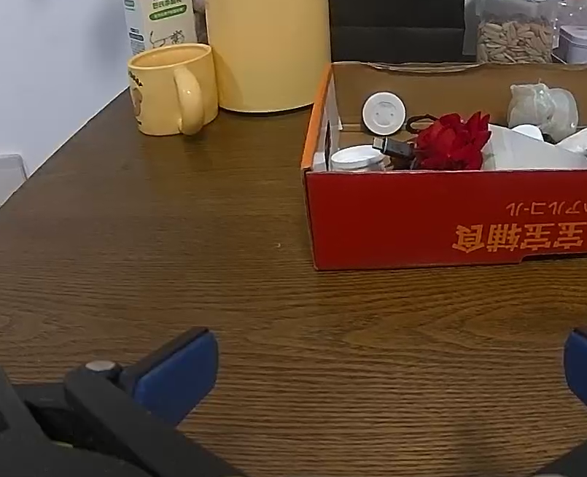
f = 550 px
Find the depth of point 564,225.
Options: 0.439 meters | 0.301 meters | 0.207 meters | 0.142 meters
Answer: 0.301 meters
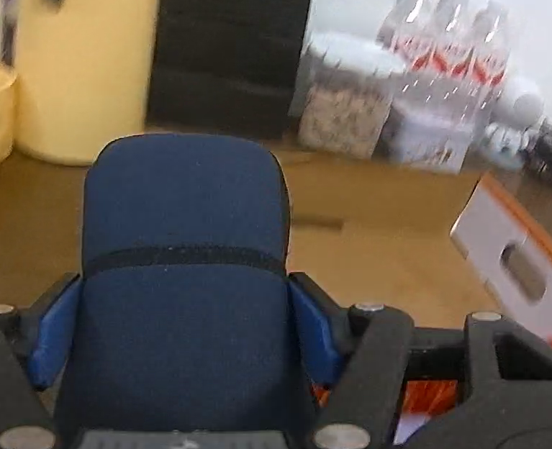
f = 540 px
Find the depth of point 81,293.
Options: 0.132 meters | 0.076 meters
Answer: 0.132 meters
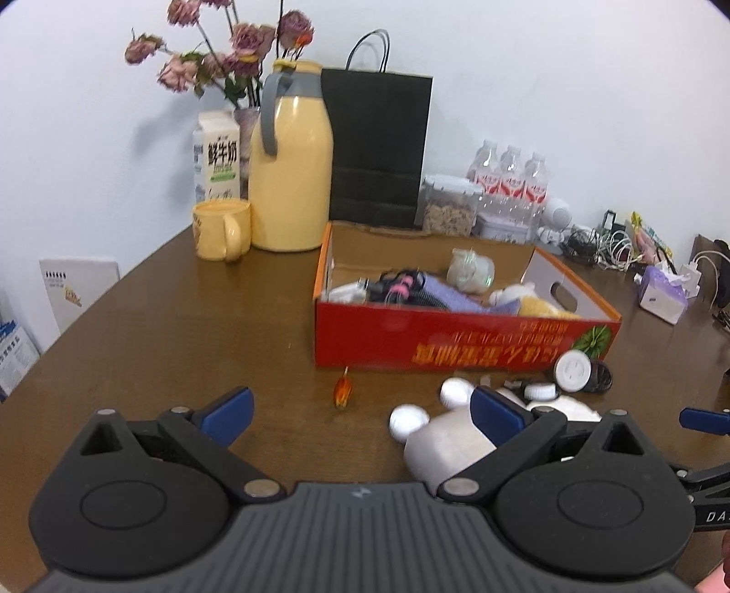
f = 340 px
Find the depth of point 487,274.
Options: 0.666 meters | 0.279 meters | 0.431 meters | 1.029 meters
Answer: 0.431 meters
